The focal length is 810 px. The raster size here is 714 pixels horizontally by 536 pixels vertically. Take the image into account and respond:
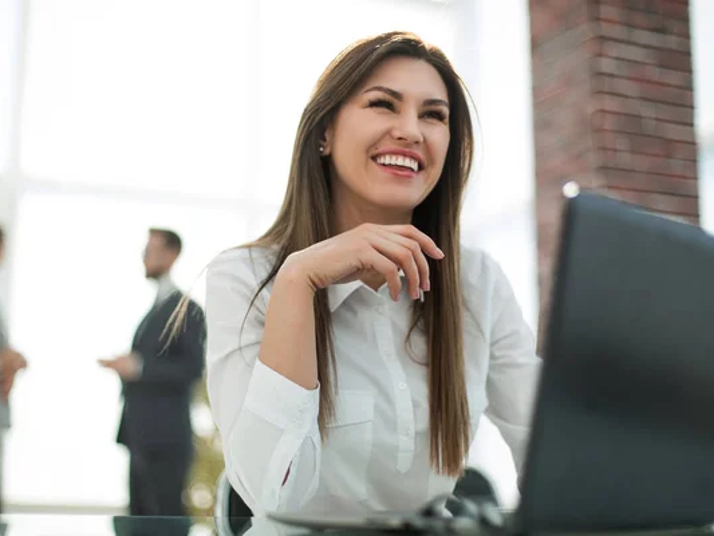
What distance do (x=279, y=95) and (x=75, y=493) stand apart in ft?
9.76

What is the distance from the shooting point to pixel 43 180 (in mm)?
5152

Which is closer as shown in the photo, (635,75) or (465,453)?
(465,453)

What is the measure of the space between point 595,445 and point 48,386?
16.2 feet

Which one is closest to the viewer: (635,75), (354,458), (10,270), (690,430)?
(690,430)

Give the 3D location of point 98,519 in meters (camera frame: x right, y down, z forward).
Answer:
(-0.31, 0.30, 0.96)

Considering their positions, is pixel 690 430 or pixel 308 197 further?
pixel 308 197

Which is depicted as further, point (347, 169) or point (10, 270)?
point (10, 270)

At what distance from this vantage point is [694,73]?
3.15 metres

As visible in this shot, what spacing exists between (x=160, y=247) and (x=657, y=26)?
2.26 meters

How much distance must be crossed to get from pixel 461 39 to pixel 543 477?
20.3 feet

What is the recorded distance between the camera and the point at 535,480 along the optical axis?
50cm

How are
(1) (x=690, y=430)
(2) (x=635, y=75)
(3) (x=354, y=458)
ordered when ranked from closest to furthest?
1. (1) (x=690, y=430)
2. (3) (x=354, y=458)
3. (2) (x=635, y=75)

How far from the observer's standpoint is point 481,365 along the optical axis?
1.29m

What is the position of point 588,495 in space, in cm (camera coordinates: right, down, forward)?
(15, 15, 53)

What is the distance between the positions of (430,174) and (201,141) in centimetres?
439

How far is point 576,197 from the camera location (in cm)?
49

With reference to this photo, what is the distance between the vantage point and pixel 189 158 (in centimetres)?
544

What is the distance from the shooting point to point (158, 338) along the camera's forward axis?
3346mm

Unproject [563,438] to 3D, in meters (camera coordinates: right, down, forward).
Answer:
(0.13, 0.11, 0.51)

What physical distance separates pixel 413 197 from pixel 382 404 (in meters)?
0.33

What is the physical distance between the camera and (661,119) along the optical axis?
9.96 feet

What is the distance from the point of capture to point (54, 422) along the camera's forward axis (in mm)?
4966
